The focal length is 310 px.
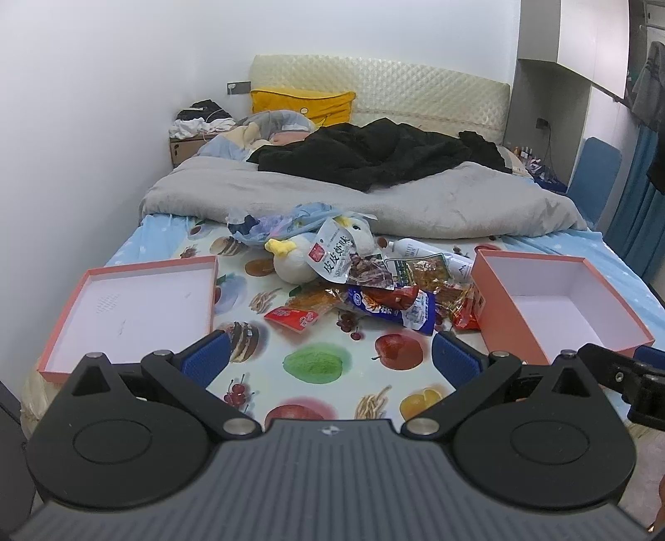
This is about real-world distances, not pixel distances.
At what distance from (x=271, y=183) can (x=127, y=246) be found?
0.464 m

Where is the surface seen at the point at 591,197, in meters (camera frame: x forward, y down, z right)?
(1.482, -0.428, 1.722)

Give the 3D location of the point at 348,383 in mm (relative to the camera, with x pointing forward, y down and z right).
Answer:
(451, 186, 27)

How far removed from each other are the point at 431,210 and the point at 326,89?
56.43 inches

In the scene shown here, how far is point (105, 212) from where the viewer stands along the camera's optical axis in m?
1.121

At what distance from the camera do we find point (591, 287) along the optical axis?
555 mm

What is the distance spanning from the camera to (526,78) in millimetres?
1671

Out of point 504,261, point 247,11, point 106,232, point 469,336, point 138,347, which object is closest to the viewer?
point 138,347

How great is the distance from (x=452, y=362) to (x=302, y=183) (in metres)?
0.840

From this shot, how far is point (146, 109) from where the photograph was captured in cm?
131.3

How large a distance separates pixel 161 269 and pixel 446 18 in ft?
7.490

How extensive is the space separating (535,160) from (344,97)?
1532mm

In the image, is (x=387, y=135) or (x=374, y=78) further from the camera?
(x=374, y=78)

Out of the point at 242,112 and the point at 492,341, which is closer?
the point at 492,341

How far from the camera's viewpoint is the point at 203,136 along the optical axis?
5.488ft

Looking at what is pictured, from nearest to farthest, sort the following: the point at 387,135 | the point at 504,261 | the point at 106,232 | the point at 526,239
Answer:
the point at 504,261, the point at 526,239, the point at 387,135, the point at 106,232

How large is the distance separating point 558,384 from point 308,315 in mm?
472

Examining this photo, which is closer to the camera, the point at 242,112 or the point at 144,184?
the point at 144,184

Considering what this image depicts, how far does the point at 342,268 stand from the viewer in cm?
60.3

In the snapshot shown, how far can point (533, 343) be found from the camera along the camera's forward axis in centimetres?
37.2

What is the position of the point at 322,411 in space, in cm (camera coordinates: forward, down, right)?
(40.6, 21.2, -1.2)

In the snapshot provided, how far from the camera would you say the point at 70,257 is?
896 mm

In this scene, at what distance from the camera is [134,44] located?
1015 millimetres
